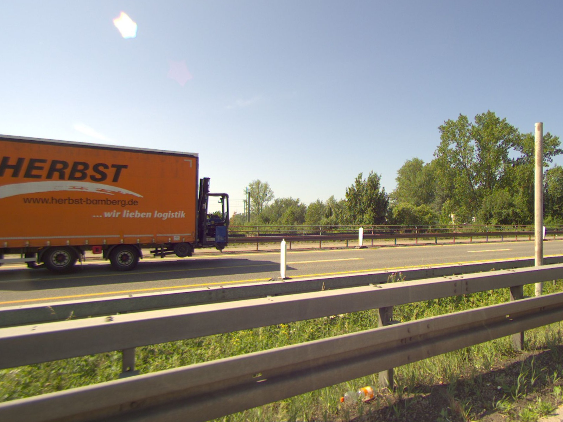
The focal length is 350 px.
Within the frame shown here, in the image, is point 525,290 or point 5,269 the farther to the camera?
point 5,269

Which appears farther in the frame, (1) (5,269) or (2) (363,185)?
(2) (363,185)

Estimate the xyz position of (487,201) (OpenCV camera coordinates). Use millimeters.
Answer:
(26820, -1157, 43524)

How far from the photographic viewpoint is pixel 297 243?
70.6 feet

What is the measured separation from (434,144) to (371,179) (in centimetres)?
2966

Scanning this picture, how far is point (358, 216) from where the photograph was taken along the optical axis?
3177 centimetres

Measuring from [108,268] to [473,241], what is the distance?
23202mm

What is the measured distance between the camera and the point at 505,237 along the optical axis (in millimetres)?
28454

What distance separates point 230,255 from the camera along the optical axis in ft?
51.3

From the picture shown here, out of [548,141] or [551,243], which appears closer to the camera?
[551,243]

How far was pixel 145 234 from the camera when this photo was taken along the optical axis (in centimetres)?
1233

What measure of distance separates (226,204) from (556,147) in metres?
50.4

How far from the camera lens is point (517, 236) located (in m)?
29.2

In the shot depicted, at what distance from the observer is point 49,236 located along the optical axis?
1114 centimetres

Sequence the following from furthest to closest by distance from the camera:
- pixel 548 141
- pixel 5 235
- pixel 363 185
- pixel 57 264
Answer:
pixel 548 141
pixel 363 185
pixel 57 264
pixel 5 235

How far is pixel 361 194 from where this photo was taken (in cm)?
3235

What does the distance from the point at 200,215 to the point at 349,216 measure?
71.7 feet

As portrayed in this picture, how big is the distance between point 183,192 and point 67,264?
5.03 m

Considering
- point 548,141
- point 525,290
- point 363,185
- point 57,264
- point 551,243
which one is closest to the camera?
point 525,290

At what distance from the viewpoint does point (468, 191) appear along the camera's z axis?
52.5m

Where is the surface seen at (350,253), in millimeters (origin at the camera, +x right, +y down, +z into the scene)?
(3442, 2000, 16975)

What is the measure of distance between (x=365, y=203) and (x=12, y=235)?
26.4m

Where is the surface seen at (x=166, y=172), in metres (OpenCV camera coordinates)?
(-4.08, -1.31, 12.60)
